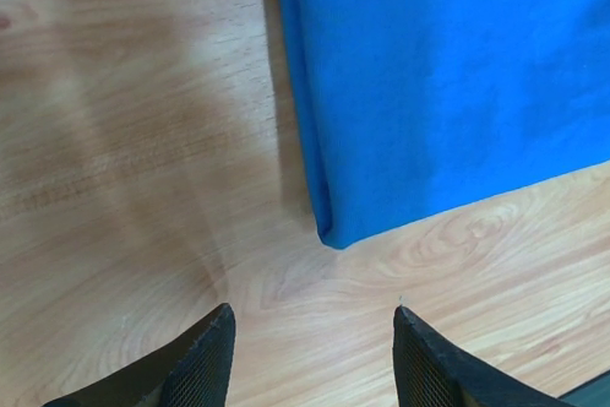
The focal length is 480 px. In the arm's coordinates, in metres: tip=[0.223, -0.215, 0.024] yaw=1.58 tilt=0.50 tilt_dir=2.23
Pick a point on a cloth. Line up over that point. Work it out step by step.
Cloth: pixel (458, 82)
Where the gripper would land: (290, 290)
Gap right in the image ≈ 0.042 m
Gap up in the image ≈ 0.069 m
Image right, in the arm's axes = (cos(yaw), sin(yaw)) = (cos(1.58), sin(1.58)) = (-0.009, 1.000)
Image up, in the arm's axes = (-sin(yaw), cos(yaw)) = (-1.000, -0.009)
Move = gap right × image right + gap up × image up = 0.042 × (-0.009, 1.000) + 0.069 × (-1.000, -0.009) = (-0.069, 0.041) m
Goal = tip + move = (0.223, -0.215) + (-0.069, 0.041) = (0.154, -0.174) m
Length of the move = √((-0.069)² + 0.041²) = 0.080 m
Lined up before the move (within 0.02 m)? 0.080 ≥ 0.02, so no
